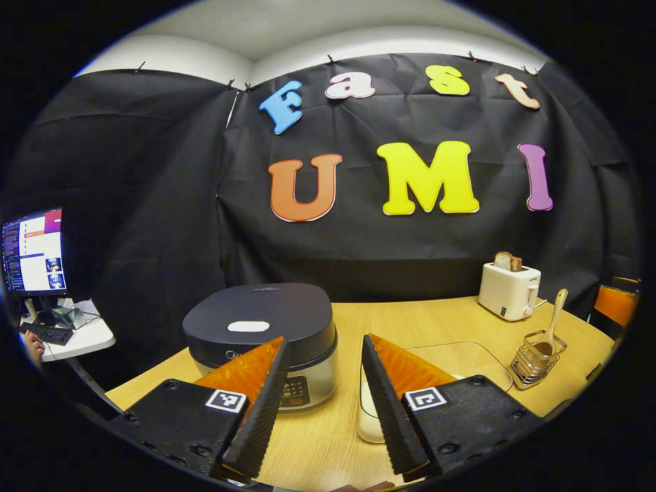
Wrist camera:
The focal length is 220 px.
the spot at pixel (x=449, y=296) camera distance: 694 mm
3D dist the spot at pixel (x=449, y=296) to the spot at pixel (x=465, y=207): 368 mm
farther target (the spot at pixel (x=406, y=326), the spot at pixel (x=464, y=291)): the spot at pixel (x=464, y=291)
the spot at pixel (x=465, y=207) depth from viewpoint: 602 mm
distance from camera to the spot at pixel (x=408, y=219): 690 mm
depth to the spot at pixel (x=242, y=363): 96 mm
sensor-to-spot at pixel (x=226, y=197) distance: 889 mm
